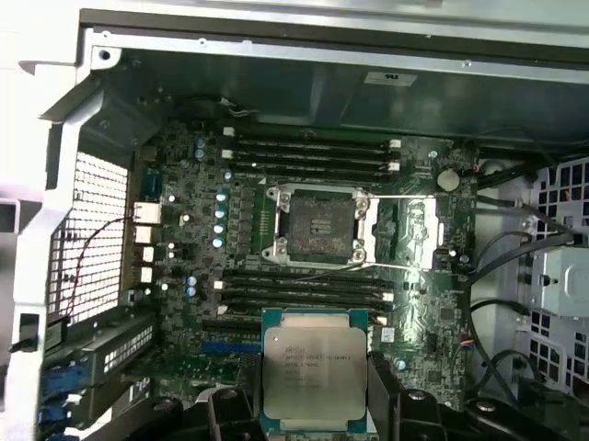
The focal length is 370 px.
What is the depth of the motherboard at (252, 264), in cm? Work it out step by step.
Physical size ≈ 29.6 cm
Edges: (136, 259), (464, 274)
Size in pixels = sqrt((464 - 136)^2 + (274 - 259)^2) = 328 px
Distance from the camera = focal length * physical size / size in pixels = 370 * 29.6 / 328 = 33.4 cm
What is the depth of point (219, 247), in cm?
33.2
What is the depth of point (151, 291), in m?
0.329
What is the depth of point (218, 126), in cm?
33.1
